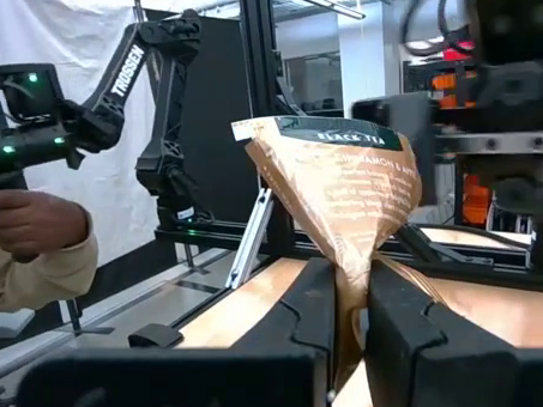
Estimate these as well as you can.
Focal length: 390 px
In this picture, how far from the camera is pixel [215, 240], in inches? Roughly 26.0 inches.
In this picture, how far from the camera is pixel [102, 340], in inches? Roughly 75.7 inches.
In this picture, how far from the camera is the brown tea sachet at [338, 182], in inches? Roughly 3.9 inches.
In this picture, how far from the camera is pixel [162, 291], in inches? Roughly 94.0 inches.
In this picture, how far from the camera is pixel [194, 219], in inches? Roughly 28.2 inches.
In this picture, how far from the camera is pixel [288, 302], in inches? Roughly 2.9 inches.
